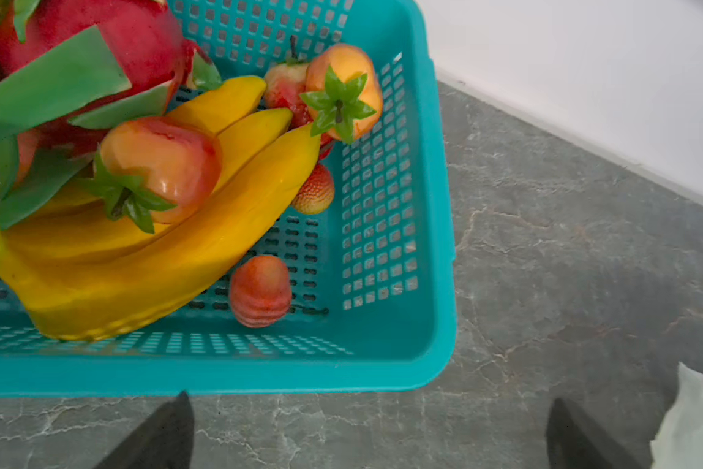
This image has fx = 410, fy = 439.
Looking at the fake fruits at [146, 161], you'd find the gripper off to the right in this shot.
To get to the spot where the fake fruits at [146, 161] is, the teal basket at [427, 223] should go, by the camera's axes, 15 centimetres to the left, 3 centimetres up and 4 centimetres back.
